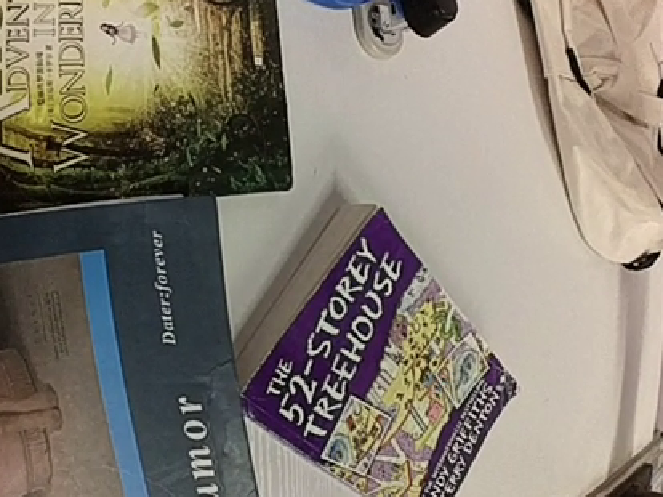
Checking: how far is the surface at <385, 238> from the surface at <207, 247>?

11.1 centimeters or so.

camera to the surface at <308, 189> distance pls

About 30.4 centimeters from the camera.

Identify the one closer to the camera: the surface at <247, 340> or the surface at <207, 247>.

The surface at <207, 247> is nearer.

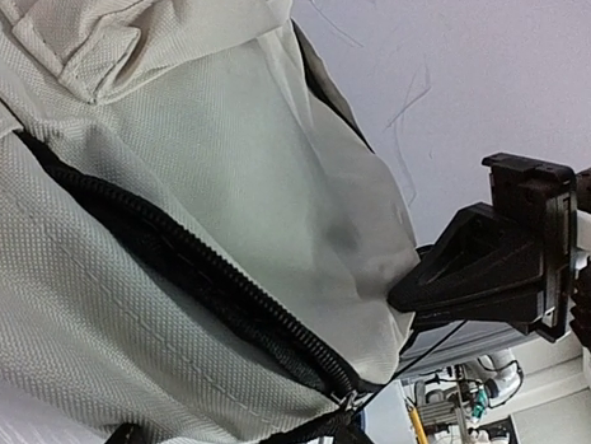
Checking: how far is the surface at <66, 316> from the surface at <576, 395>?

662.8 centimeters or so.

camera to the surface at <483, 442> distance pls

About 237.8 centimeters from the camera.

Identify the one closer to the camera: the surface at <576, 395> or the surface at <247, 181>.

The surface at <247, 181> is nearer.

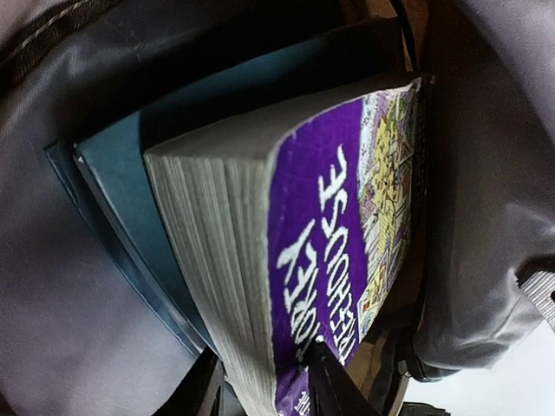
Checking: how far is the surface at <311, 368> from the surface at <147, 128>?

8.5 centimeters or so.

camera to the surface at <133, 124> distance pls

About 6.2 centimeters from the camera.

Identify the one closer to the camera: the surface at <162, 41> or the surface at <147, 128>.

The surface at <147, 128> is nearer.

